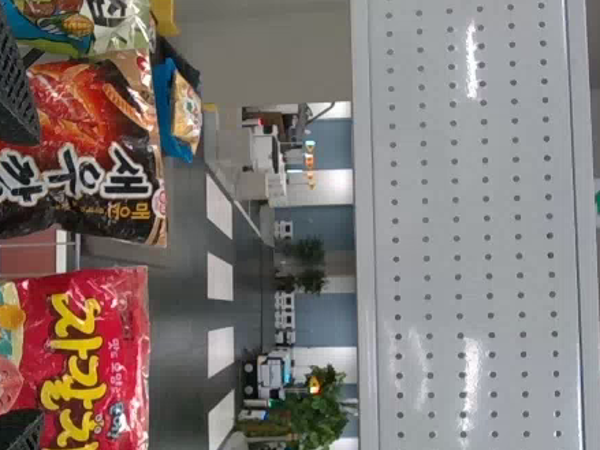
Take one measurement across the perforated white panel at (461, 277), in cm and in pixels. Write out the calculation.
Physical size: about 19.4 cm
Opposite edges: (357, 281), (596, 274)
Size in pixels = sqrt((596 - 357)^2 + (281 - 274)^2) = 239 px
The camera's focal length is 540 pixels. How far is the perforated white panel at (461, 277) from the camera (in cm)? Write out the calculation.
Depth = focal length * physical size / size in pixels = 540 * 19.4 / 239 = 43.8 cm
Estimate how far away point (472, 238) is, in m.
0.444
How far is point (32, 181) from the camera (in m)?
0.403
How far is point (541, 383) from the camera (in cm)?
43.4
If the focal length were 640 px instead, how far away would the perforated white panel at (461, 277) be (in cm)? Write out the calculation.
Depth = focal length * physical size / size in pixels = 640 * 19.4 / 239 = 51.9 cm
